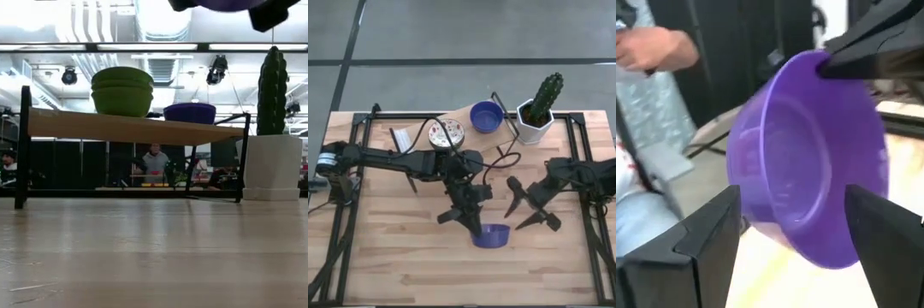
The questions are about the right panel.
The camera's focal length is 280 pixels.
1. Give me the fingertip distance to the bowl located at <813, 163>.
8.5 cm
